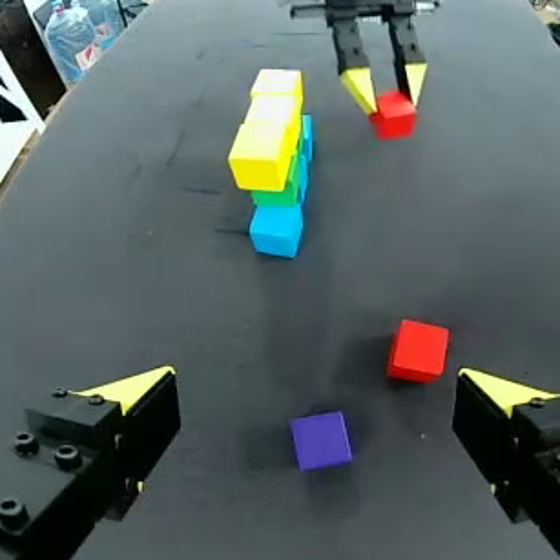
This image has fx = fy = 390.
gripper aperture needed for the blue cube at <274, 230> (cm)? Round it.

4 centimeters

